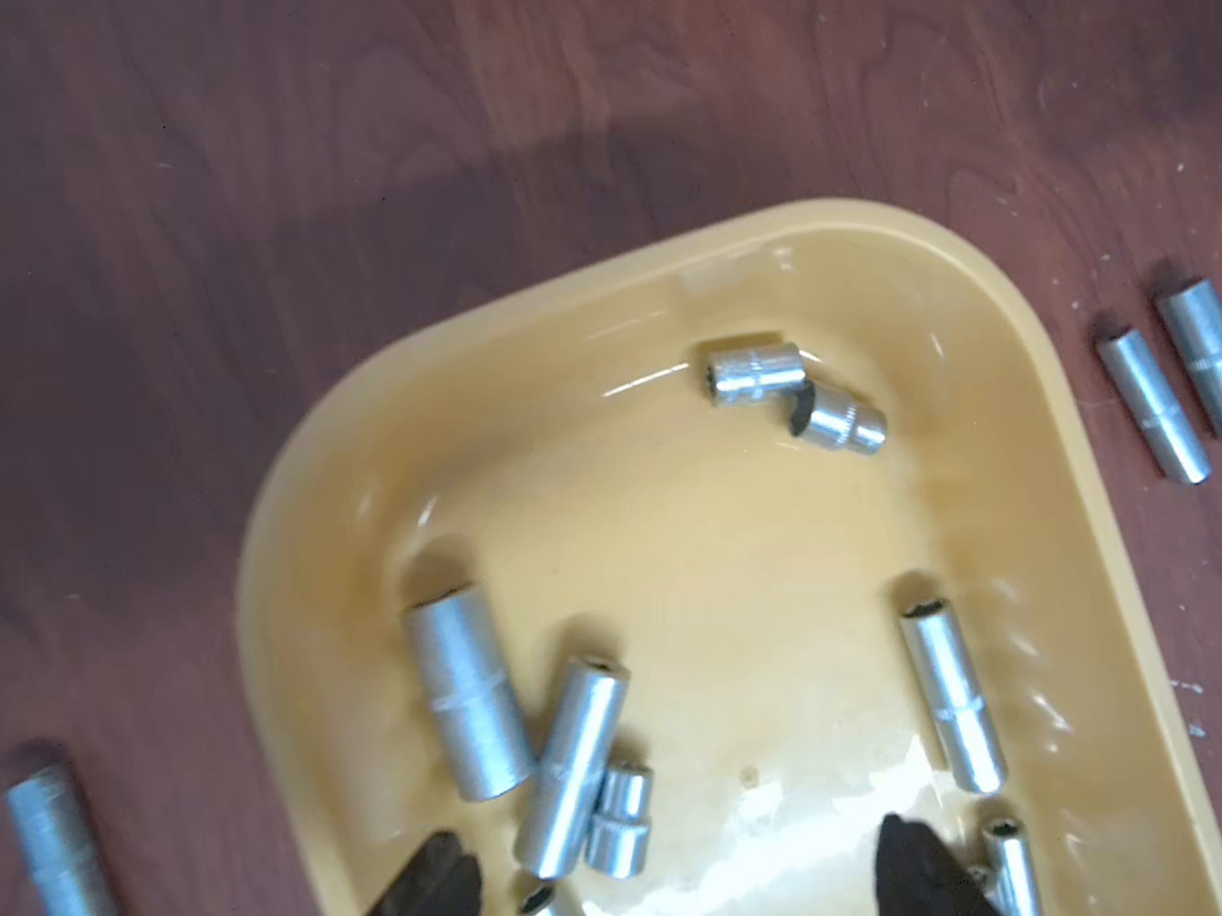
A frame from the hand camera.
One person says the silver socket near (461, 664) is left of the slim socket near (948, 681) in the camera view; another says right. Which word did the correct person use: left or right?
left
Sweeping the slim socket near (948, 681) closer to the silver socket near (461, 664): fingers go on which side of the slim socket near (948, 681), right or left, in the camera view?
right
